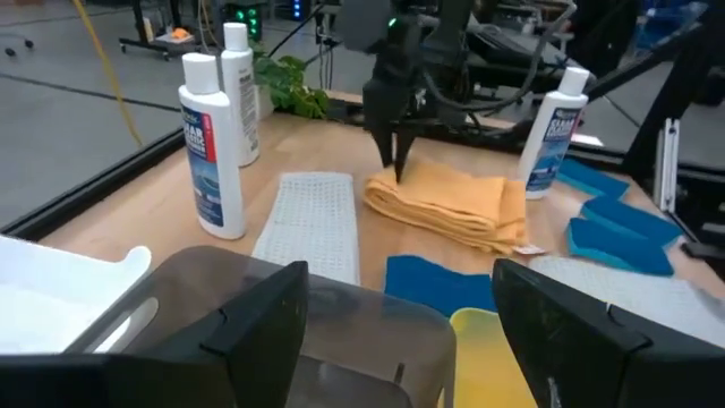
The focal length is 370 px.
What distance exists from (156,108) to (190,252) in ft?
10.030

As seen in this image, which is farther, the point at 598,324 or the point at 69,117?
the point at 69,117

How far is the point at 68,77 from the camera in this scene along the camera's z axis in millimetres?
3143

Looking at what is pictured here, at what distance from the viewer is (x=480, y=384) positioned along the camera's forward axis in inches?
10.94

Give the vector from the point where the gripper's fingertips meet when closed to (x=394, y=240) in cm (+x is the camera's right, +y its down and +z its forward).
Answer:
(2.3, 1.8, 30.9)

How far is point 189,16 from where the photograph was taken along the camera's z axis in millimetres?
4264

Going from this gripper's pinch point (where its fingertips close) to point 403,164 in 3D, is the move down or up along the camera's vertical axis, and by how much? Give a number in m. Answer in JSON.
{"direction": "up", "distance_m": 0.075}

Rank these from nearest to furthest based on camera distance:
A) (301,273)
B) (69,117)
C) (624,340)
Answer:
(624,340)
(301,273)
(69,117)

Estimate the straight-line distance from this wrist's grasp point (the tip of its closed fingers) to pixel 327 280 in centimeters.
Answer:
14.3

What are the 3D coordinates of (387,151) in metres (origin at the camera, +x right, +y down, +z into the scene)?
(0.029, -0.074, 0.477)

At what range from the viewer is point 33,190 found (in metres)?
1.824

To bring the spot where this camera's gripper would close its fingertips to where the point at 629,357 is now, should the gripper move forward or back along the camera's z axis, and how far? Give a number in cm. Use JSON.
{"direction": "back", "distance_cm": 5.1}

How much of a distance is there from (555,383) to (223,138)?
0.317 metres

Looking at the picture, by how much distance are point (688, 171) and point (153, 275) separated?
0.808 metres

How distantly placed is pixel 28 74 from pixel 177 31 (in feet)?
4.971

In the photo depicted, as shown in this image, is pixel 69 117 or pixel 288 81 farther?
pixel 69 117

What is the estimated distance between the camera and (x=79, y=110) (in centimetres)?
262.7

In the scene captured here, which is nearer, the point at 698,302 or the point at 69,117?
the point at 698,302

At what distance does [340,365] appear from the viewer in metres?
0.281

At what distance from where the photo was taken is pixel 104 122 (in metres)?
2.517

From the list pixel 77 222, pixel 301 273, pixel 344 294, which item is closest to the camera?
pixel 301 273

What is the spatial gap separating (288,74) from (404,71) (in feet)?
0.963

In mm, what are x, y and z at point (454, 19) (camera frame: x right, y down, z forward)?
(108, -227, 441)

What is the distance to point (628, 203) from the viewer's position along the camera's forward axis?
1.799 feet

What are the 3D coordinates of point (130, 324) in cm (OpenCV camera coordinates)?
(-14.6, 7.3, 22.7)

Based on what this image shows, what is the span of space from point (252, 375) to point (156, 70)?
419.1 centimetres

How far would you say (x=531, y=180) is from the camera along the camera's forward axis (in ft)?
1.674
